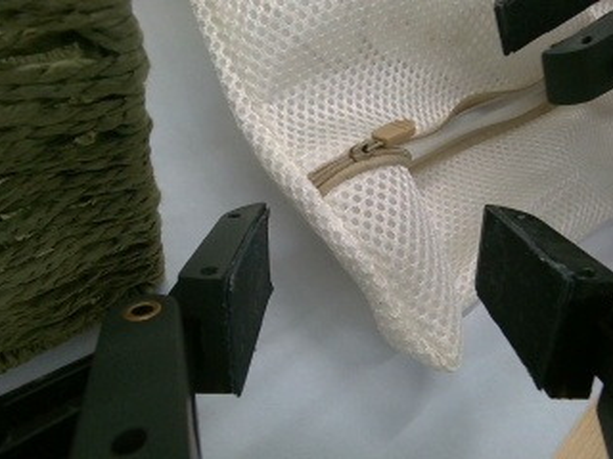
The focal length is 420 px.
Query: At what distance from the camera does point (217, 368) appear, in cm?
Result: 7.5
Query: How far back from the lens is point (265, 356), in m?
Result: 0.151
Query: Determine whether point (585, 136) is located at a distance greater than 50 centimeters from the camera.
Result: no
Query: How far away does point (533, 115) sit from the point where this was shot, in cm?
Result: 22.5
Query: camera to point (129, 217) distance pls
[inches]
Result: 4.1
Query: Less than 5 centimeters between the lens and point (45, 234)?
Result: no
